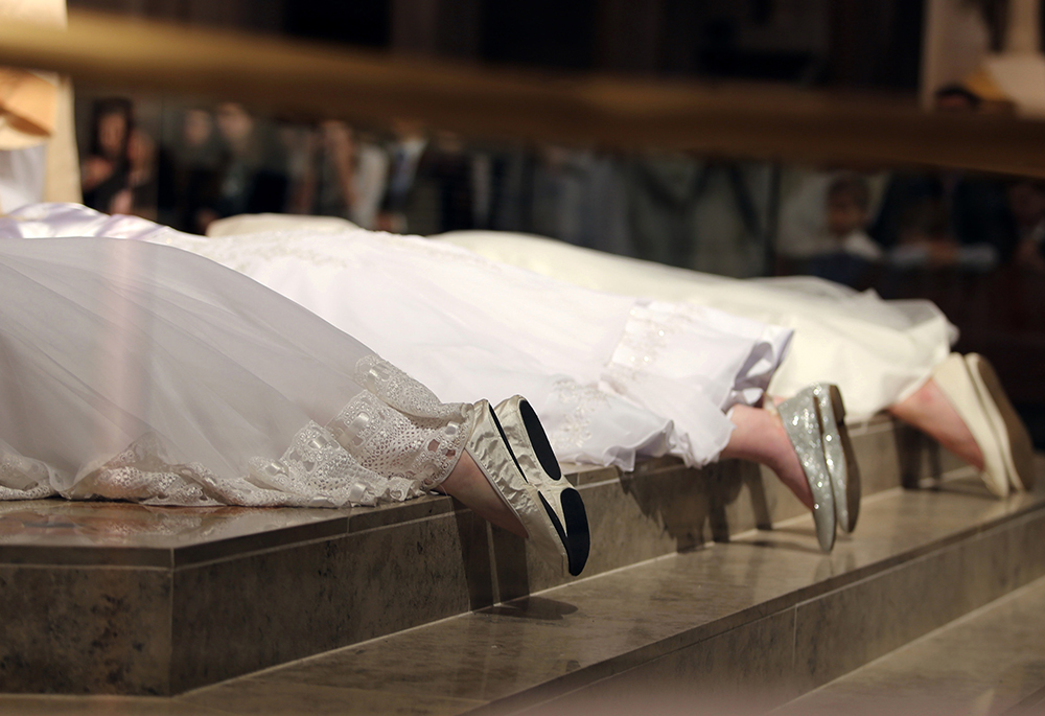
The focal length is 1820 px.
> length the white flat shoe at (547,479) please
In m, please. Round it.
0.2 m
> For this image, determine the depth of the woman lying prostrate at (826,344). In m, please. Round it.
3.2 m
